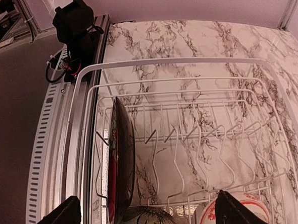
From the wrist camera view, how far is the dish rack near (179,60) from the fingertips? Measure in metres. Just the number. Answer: 0.201
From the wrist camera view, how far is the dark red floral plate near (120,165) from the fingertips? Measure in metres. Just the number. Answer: 0.048
